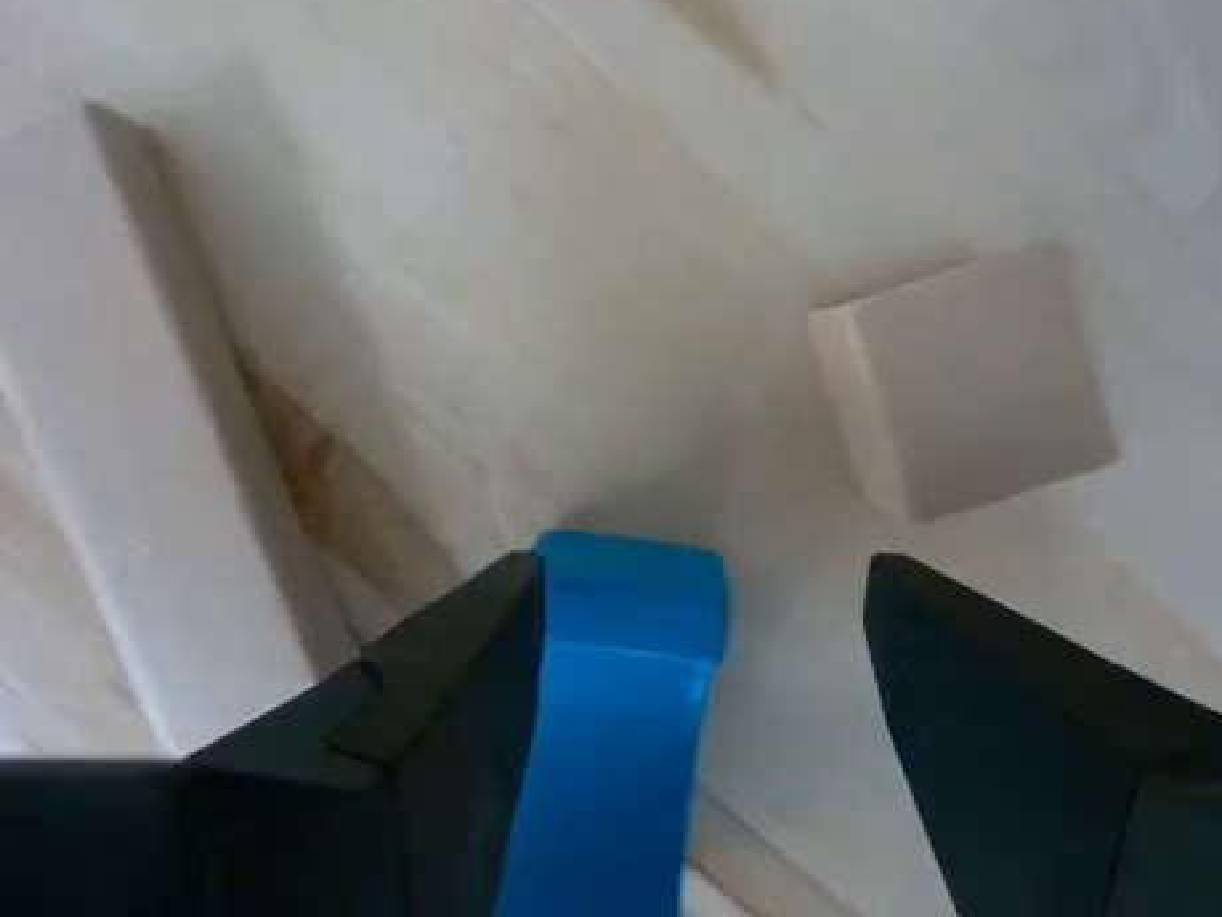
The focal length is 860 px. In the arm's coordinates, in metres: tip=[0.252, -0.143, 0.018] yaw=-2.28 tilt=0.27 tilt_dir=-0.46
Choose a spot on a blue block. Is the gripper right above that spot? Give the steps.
Blue block: pixel (625, 692)
Where the gripper would land: (721, 573)
Error right in the image ≈ -0.012 m
Error up in the image ≈ -0.015 m
Image right, in the arm's axes = (cos(yaw), sin(yaw)) = (cos(-2.28), sin(-2.28)) = (-0.651, -0.759)
Image up, in the arm's axes = (-sin(yaw), cos(yaw)) = (0.759, -0.651)
Move = error right × image right + error up × image up = -0.012 × (-0.651, -0.759) + (-0.015) × (0.759, -0.651) = (-0.004, 0.019) m
Target = tip + move = (0.252, -0.143) + (-0.004, 0.019) = (0.248, -0.124) m
Length of the move = √((-0.004)² + 0.019²) = 0.019 m
Lined up (within 0.02 m)? 0.019 < 0.02, so yes
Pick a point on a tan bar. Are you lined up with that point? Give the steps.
Tan bar: pixel (104, 415)
Where the gripper would land: (721, 573)
Error right in the image ≈ -0.093 m
Error up in the image ≈ 0.023 m
Image right, in the arm's axes = (cos(yaw), sin(yaw)) = (cos(-2.28), sin(-2.28)) = (-0.651, -0.759)
Image up, in the arm's axes = (-sin(yaw), cos(yaw)) = (0.759, -0.651)
Move = error right × image right + error up × image up = -0.093 × (-0.651, -0.759) + 0.023 × (0.759, -0.651) = (0.078, 0.056) m
Target = tip + move = (0.252, -0.143) + (0.078, 0.056) = (0.330, -0.087) m
Length of the move = √(0.078² + 0.056²) = 0.096 m
Lined up (within 0.02 m)? 0.096 ≥ 0.02, so no
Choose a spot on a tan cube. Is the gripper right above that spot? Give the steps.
Tan cube: pixel (965, 381)
Where the gripper would land: (721, 573)
Error right in the image ≈ 0.031 m
Error up in the image ≈ 0.027 m
Image right, in the arm's axes = (cos(yaw), sin(yaw)) = (cos(-2.28), sin(-2.28)) = (-0.651, -0.759)
Image up, in the arm's axes = (-sin(yaw), cos(yaw)) = (0.759, -0.651)
Move = error right × image right + error up × image up = 0.031 × (-0.651, -0.759) + 0.027 × (0.759, -0.651) = (0.000, -0.041) m
Target = tip + move = (0.252, -0.143) + (0.000, -0.041) = (0.252, -0.184) m
Length of the move = √(0.000² + (-0.041)²) = 0.041 m
Lined up (within 0.02 m)? 0.041 ≥ 0.02, so no
